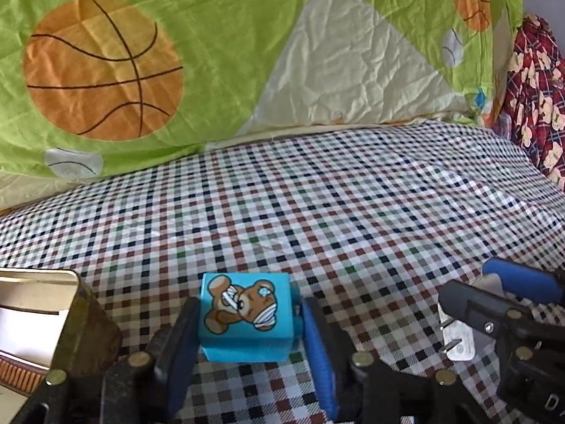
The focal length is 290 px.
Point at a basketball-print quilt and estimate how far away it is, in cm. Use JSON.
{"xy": [54, 51], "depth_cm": 17.5}
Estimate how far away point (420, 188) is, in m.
0.248
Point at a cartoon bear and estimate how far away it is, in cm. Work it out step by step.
Pixel: (252, 304)
Edges: (212, 304), (276, 309)
Size in pixels = sqrt((276 - 212)^2 + (309 - 304)^2) = 64 px
True size ≈ 2.6 cm
Distance = focal length * true size / size in pixels = 290 * 2.6 / 64 = 11.8 cm
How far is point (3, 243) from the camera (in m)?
0.237
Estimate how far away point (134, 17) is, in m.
0.186
